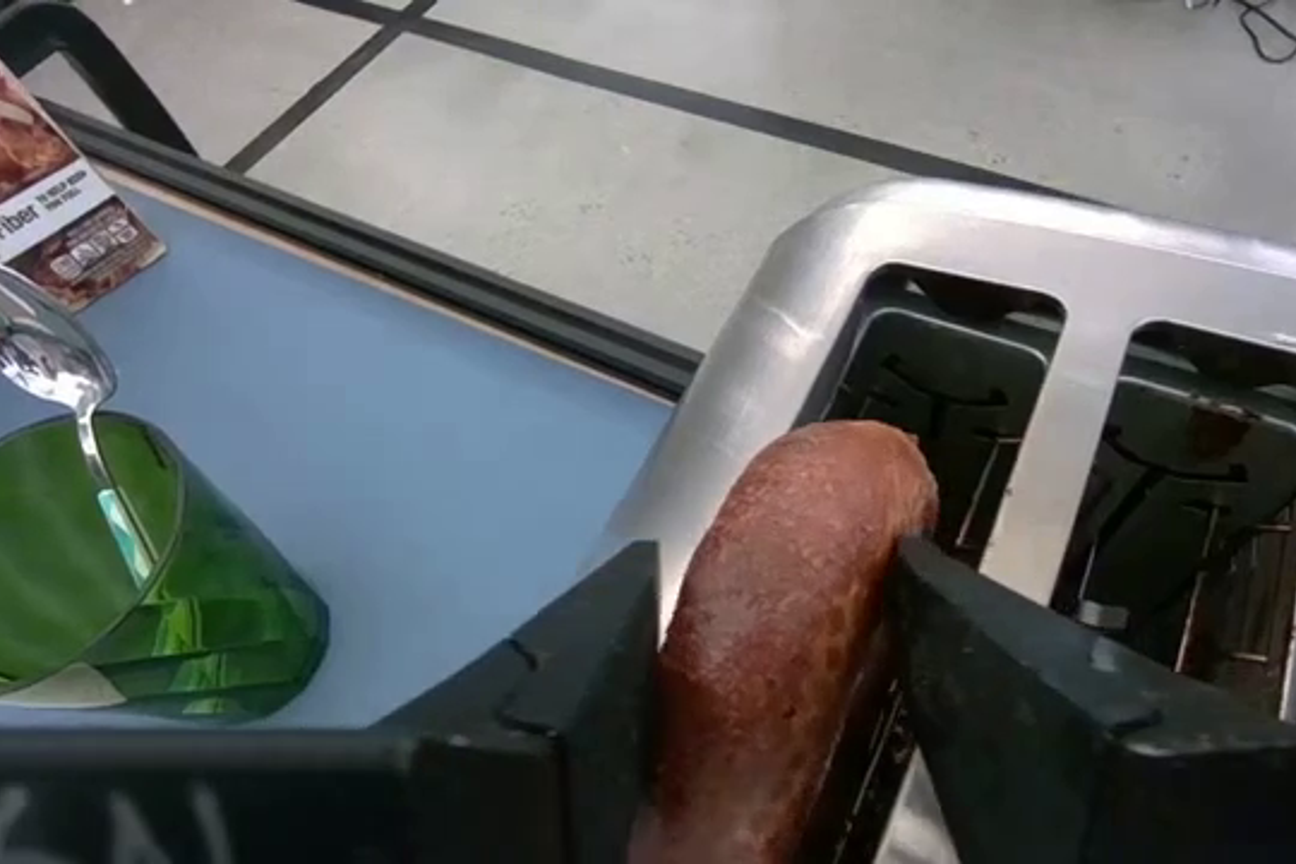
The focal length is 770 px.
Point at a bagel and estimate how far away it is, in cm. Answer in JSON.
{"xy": [786, 601], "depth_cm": 9.0}
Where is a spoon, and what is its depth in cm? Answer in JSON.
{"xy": [32, 349], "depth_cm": 22.0}
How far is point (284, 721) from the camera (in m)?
0.301
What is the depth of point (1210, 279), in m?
0.134
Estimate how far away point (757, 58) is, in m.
1.892
